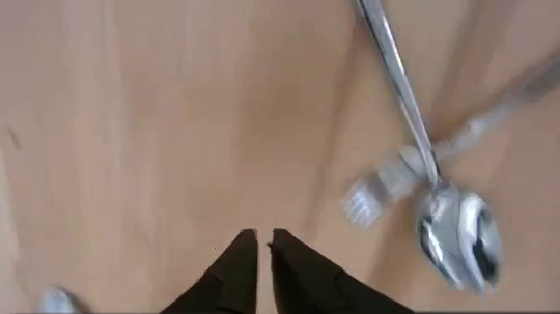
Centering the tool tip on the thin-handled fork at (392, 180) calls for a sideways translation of eight centimetres to the right.
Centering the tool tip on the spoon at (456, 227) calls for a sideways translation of eleven centimetres to the right.
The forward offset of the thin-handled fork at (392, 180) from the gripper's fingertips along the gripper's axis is eight centimetres.
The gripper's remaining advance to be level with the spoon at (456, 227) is seven centimetres.
